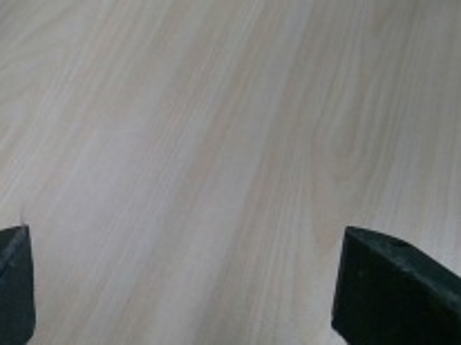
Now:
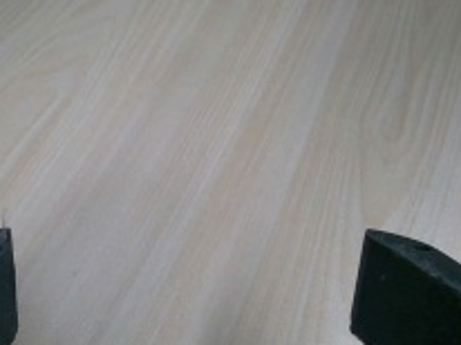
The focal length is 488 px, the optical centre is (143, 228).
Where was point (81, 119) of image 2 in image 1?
[35, 150]
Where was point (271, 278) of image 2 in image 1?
[225, 307]
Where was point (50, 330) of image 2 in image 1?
out of view
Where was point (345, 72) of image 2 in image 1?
[297, 89]
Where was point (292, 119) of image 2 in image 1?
[244, 140]
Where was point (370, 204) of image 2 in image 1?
[322, 224]
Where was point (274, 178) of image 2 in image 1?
[226, 202]
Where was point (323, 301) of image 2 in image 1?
[275, 327]
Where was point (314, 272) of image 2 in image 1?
[267, 297]
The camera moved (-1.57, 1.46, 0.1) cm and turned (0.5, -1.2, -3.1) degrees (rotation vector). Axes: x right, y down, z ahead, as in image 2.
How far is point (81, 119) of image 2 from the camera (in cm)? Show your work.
Match in image 1: (35, 150)
Lens distortion: small
With the camera's turn undone = (35, 150) rotated by (-0.5, 1.2, 3.1) degrees = (50, 149)
Parallax in x = 50 - 81 = -31 px
Pixels from centre = 50 - 143 = -93 px
Depth = (focal length × move right - pixels from centre × move ahead) / parallax = (488 × (-1.57) - (-93) × 0.1) / (-31) = (-766.16 - (-9.3)) / (-31) = -756.86 / (-31) = 24.4 cm
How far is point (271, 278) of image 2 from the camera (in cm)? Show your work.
Match in image 1: (225, 307)
Lens distortion: small
With the camera's turn undone = (225, 307) rotated by (-0.5, 1.2, 3.1) degrees = (231, 316)
Parallax in x = 231 - 271 = -40 px
Pixels from centre = 231 - 143 = 88 px
Depth = (focal length × move right - pixels from centre × move ahead) / parallax = (488 × (-1.57) - 88 × 0.1) / (-40) = (-766.16 - 8.8) / (-40) = -774.96 / (-40) = 19.4 cm
